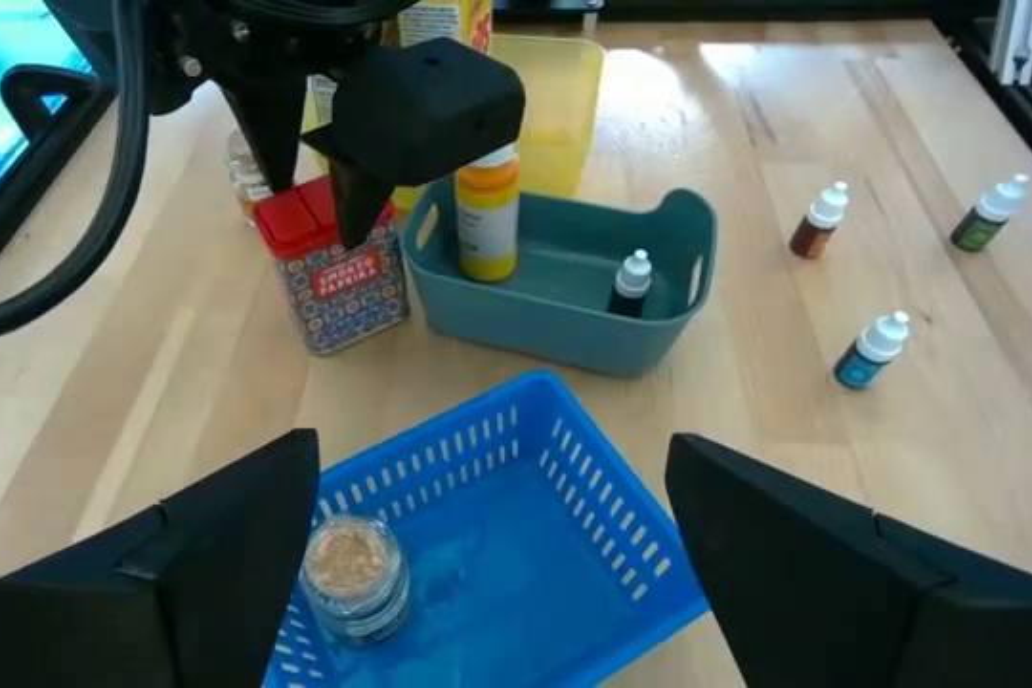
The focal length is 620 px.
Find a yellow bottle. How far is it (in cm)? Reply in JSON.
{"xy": [486, 180], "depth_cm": 32.1}
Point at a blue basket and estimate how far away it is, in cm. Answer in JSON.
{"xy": [553, 580], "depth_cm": 27.0}
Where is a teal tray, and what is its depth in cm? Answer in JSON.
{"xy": [536, 314], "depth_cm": 30.3}
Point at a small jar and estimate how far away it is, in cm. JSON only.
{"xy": [354, 572], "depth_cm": 22.1}
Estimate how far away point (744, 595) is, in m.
0.084
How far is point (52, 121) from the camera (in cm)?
48.8
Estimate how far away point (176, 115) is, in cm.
51.7
